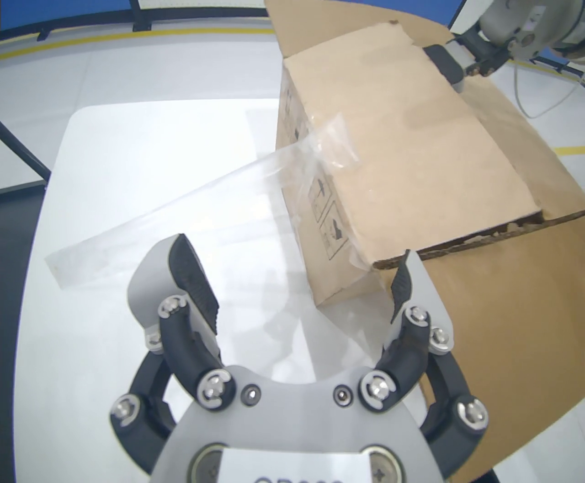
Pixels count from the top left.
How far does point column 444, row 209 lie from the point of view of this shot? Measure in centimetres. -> 15.4
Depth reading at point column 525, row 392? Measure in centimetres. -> 11.6
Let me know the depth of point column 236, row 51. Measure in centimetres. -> 149.8
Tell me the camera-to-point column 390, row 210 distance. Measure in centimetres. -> 15.3
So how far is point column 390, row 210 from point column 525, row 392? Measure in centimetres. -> 13.9
